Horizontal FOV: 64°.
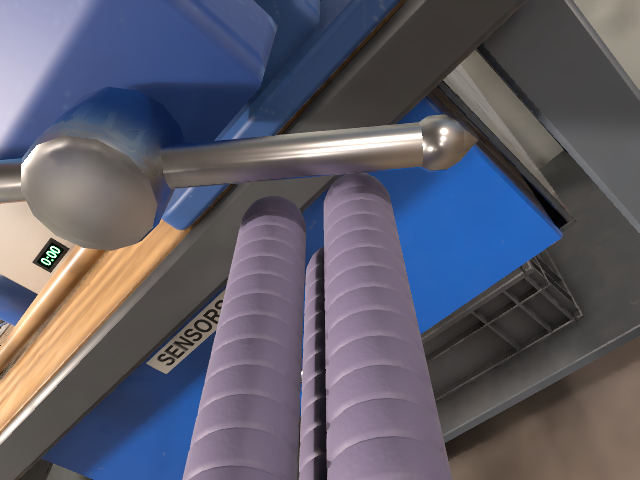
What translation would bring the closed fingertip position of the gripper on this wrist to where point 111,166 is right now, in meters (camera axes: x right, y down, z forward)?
(-0.043, -0.009, -0.038)

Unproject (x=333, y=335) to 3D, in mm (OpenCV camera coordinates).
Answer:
(2, 16, 86)

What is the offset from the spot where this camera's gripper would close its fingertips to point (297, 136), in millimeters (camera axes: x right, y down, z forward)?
(-6, -17, -29)

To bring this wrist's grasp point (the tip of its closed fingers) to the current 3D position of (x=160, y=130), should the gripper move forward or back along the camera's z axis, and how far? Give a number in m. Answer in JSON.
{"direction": "back", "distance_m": 0.023}

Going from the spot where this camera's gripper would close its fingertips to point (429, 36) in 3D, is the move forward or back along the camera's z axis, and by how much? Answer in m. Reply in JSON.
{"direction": "forward", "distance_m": 0.054}

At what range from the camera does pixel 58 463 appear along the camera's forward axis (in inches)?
16.20

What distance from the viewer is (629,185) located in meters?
0.267

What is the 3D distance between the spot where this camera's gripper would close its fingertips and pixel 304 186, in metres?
0.094

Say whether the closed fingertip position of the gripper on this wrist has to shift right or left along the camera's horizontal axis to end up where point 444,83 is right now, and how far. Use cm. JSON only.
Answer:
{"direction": "right", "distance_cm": 5.9}

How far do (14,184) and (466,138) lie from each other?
0.328 feet

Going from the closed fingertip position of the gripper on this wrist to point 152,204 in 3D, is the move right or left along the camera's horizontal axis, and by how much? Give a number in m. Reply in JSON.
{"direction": "left", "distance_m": 0.036}

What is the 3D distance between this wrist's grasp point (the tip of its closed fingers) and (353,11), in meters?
0.094

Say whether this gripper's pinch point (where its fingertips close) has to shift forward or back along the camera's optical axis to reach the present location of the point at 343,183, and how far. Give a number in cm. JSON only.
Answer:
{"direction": "back", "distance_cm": 1.8}

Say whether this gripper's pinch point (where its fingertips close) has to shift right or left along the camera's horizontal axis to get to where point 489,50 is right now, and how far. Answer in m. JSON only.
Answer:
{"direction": "right", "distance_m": 0.075}

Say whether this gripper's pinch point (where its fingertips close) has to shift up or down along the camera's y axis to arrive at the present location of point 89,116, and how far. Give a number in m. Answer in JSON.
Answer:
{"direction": "up", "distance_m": 0.020}

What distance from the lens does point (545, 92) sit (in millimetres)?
238

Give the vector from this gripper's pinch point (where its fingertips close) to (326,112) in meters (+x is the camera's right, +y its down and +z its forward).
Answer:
(0.002, -0.047, 0.072)

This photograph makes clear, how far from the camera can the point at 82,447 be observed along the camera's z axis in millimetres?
398
